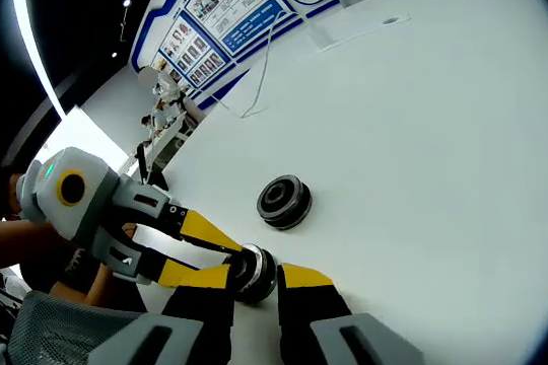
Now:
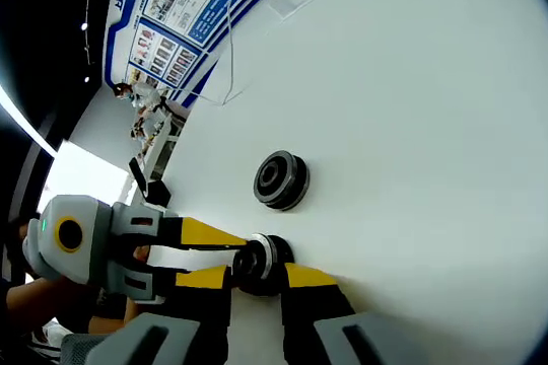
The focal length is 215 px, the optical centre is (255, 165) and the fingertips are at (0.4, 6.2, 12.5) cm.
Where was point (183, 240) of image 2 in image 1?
[182, 230]
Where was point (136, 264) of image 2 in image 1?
[125, 238]
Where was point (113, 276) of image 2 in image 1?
[99, 242]
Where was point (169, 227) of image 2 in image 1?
[172, 214]
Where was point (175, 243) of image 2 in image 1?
[172, 231]
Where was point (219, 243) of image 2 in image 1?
[216, 243]
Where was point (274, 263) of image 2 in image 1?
[262, 273]
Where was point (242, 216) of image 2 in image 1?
[239, 225]
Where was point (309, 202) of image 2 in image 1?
[305, 227]
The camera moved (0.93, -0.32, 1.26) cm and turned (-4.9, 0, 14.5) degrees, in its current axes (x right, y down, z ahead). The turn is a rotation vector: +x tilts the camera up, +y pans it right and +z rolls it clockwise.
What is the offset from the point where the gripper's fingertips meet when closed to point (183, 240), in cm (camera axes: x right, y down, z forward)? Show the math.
In image 1: (182, 230)
Lens distortion: too large to triangulate
Estimated depth ≈ 13.4 cm
Right of the camera ≈ -4.9 cm
Down from the camera ≈ 5.1 cm
From the fingertips = (right, down, depth) − fingertips = (-4.9, 5.1, 13.4) − (0.4, 6.2, 12.5) = (-5.3, -1.1, 0.9) cm
Between the fingers? no
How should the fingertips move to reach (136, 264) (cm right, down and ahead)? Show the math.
In image 1: (125, 238)
Lens distortion: too large to triangulate
Estimated depth ≈ 13.6 cm
Right of the camera ≈ -9.3 cm
Down from the camera ≈ 7.7 cm
From the fingertips = (right, down, depth) − fingertips = (-9.3, 7.7, 13.6) − (0.4, 6.2, 12.5) = (-9.7, 1.5, 1.1) cm
Between the fingers? no
